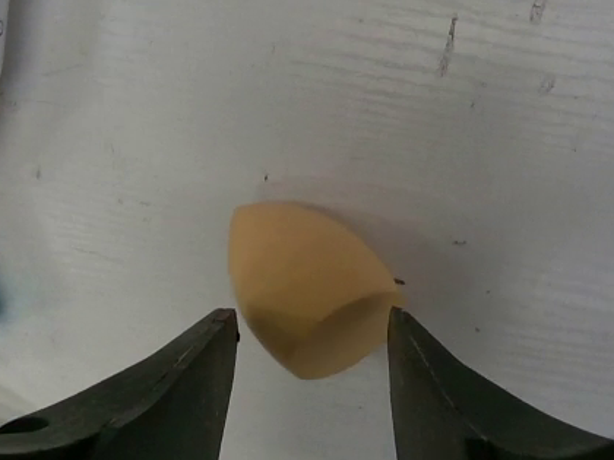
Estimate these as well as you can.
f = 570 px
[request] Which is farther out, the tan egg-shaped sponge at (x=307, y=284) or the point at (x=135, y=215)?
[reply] The point at (x=135, y=215).
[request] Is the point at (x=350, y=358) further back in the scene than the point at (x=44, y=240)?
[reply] Nope.
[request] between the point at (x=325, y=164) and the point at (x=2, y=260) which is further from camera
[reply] The point at (x=2, y=260).
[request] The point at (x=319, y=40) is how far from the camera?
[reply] Around 16.7 cm.
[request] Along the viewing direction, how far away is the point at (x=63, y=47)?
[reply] Around 18.9 cm.
